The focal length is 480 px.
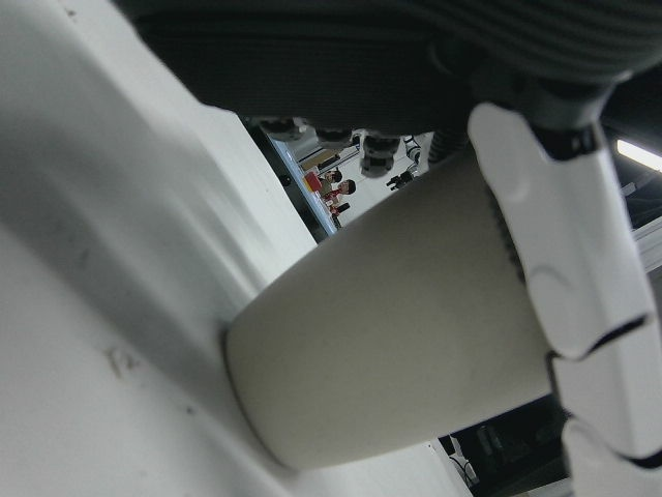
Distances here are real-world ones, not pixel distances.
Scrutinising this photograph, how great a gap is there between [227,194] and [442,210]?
0.180 m

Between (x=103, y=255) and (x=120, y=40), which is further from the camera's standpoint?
(x=120, y=40)

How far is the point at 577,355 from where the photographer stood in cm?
8.2

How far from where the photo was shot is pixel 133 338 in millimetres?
103

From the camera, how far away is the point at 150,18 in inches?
3.08

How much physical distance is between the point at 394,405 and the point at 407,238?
0.134 ft

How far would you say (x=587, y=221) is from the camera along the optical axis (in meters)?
0.073

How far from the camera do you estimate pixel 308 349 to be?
4.68 inches

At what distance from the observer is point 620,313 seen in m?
0.077

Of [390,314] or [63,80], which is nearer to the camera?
[390,314]

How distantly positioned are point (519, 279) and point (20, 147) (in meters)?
0.107

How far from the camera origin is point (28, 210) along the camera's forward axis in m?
0.091

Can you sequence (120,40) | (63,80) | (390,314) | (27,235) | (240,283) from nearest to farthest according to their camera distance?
1. (27,235)
2. (390,314)
3. (63,80)
4. (240,283)
5. (120,40)

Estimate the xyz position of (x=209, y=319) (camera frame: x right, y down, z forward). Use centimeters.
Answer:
(-3.8, 2.3, 14.8)

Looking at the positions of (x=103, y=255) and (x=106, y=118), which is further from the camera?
(x=106, y=118)

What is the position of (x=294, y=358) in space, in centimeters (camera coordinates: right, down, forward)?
(-1.0, 2.9, 12.2)

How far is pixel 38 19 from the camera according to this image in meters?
0.143

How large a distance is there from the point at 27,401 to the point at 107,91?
0.427ft

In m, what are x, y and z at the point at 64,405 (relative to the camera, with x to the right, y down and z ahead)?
(-0.042, 0.025, 0.075)

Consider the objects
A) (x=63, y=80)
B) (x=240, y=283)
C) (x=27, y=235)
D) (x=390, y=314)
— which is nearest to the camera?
(x=27, y=235)

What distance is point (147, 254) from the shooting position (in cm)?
13.1

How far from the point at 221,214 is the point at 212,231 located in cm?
2.9

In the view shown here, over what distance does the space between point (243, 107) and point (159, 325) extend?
5.8 cm
